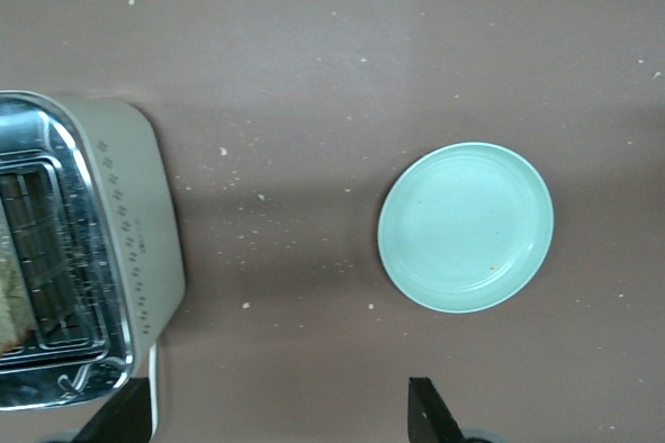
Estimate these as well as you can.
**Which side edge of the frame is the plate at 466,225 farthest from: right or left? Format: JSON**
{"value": "left"}

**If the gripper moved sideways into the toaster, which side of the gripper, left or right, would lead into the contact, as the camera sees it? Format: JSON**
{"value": "left"}

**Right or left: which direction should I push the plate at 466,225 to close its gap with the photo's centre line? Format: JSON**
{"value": "left"}

